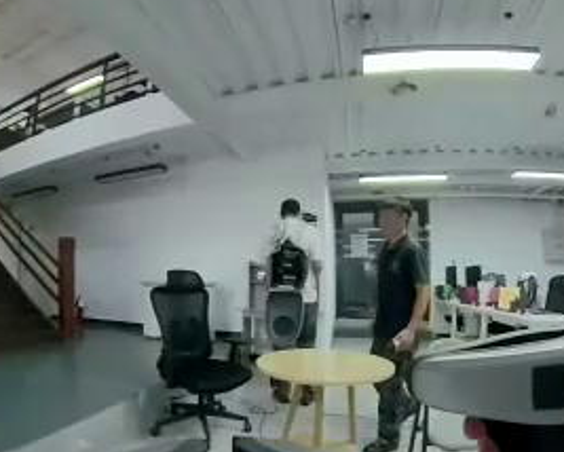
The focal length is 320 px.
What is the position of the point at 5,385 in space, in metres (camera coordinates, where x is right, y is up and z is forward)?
(-1.906, -1.072, 1.530)

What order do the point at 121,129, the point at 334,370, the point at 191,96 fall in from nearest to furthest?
the point at 334,370 → the point at 191,96 → the point at 121,129

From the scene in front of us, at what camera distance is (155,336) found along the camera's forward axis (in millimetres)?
3883

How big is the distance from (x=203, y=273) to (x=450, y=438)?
12.239 ft

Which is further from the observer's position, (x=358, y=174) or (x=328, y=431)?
(x=358, y=174)

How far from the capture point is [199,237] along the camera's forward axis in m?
4.469

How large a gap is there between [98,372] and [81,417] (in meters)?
0.906

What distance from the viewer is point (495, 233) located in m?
5.312

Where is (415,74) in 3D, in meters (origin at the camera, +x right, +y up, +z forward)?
(1.209, 1.359, 2.820)

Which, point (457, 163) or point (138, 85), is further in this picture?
point (457, 163)

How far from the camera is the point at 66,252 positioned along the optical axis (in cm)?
338.5

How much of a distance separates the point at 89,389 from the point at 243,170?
11.291 ft

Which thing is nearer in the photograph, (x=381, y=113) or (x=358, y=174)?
(x=381, y=113)

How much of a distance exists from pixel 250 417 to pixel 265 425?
19.1cm

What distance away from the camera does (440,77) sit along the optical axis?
111.96 inches

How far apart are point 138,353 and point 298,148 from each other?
326.9 centimetres

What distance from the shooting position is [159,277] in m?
4.507

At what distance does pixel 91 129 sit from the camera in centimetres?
357.1

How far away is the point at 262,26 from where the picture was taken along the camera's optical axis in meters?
2.308

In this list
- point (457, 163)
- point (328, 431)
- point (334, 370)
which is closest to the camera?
point (334, 370)

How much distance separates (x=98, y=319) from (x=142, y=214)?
201.3 centimetres

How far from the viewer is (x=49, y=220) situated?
509.2 cm

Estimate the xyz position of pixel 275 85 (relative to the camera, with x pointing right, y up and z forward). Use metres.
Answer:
(-0.030, 1.372, 3.108)
